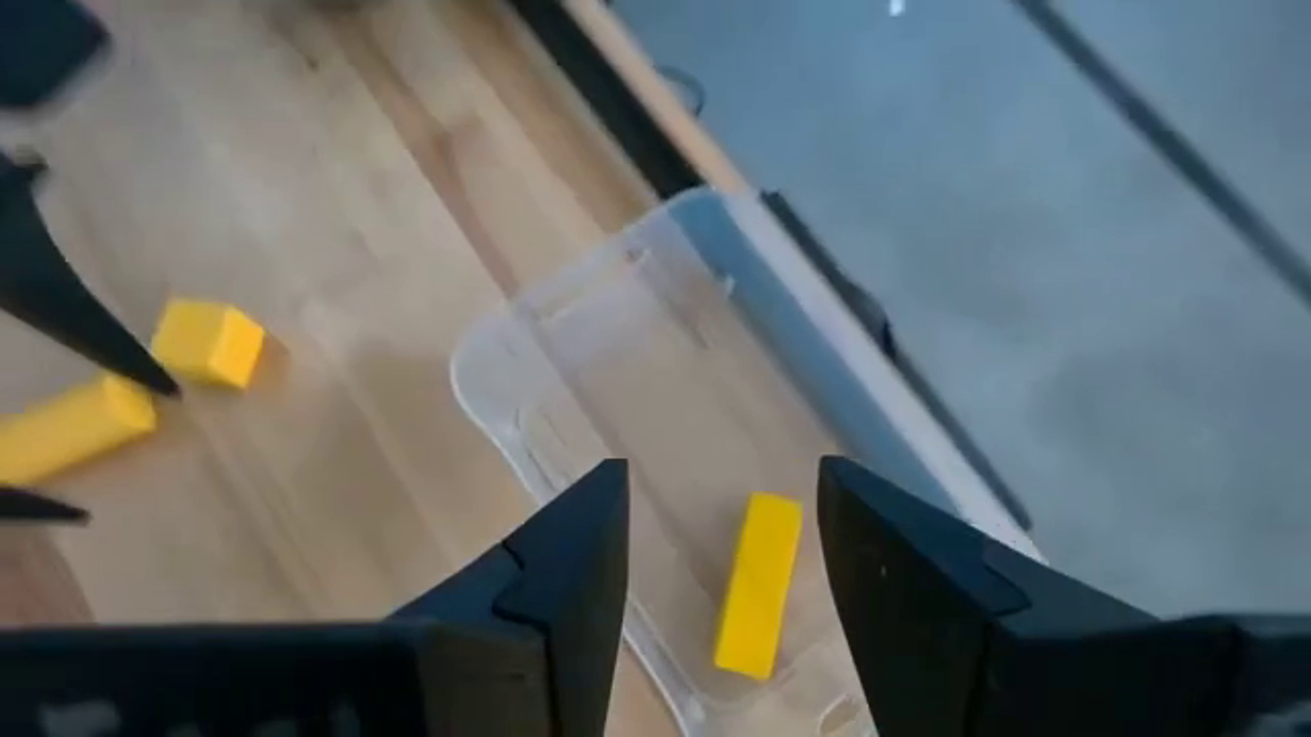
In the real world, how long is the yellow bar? 0.077 m
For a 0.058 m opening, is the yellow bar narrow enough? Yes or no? yes
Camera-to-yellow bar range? 0.288 m
